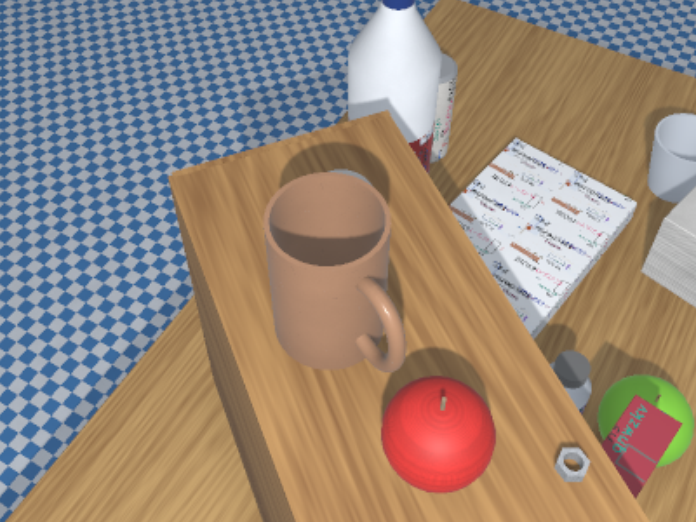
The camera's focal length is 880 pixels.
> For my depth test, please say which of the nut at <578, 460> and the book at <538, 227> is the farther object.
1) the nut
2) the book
2)
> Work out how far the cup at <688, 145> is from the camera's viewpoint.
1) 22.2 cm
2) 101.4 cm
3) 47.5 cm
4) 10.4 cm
2)
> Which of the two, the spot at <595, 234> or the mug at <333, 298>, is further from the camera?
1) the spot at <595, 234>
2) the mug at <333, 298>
1)
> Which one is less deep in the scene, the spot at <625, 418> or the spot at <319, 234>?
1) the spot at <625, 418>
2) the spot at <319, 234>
2)
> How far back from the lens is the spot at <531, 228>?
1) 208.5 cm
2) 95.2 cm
2)
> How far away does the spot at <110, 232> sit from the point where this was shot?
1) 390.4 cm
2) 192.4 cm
2)
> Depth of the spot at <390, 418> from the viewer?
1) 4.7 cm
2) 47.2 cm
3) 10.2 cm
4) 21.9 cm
2)
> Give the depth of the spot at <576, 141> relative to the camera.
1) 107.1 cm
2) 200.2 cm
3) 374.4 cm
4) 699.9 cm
1)
